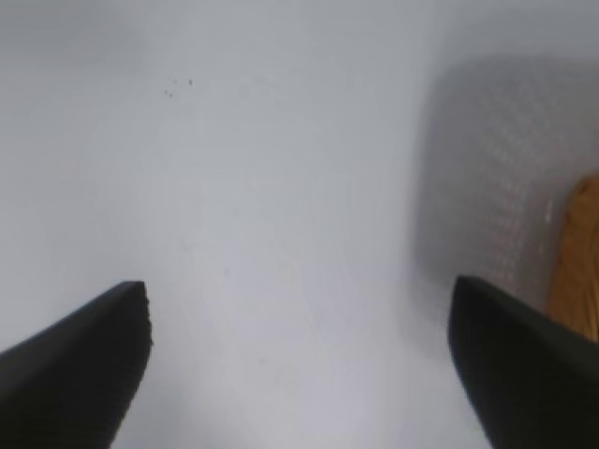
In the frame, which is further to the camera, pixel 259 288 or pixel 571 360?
pixel 259 288

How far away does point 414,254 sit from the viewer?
1.028 ft

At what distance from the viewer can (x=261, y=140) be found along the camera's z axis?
294 millimetres

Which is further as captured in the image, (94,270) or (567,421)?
(94,270)

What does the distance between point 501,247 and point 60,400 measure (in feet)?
0.938

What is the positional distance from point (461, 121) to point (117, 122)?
0.679 ft

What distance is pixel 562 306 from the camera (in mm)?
282

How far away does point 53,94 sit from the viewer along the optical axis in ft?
0.933

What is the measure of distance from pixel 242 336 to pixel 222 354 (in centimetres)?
1.9

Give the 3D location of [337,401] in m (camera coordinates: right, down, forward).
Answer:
(0.022, 0.132, 0.337)

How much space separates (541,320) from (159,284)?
262 millimetres

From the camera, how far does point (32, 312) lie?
316 mm

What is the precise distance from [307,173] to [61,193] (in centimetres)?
15.1

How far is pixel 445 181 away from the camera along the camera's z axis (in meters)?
0.302

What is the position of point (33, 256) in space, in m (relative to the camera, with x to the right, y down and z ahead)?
(-0.172, 0.028, 0.307)

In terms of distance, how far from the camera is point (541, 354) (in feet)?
0.274

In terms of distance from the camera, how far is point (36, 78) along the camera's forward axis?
11.11 inches

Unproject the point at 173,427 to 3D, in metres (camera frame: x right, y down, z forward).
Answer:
(-0.092, 0.150, 0.338)

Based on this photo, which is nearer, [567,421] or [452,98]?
[567,421]

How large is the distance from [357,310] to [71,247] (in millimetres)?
187

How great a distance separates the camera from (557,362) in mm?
79
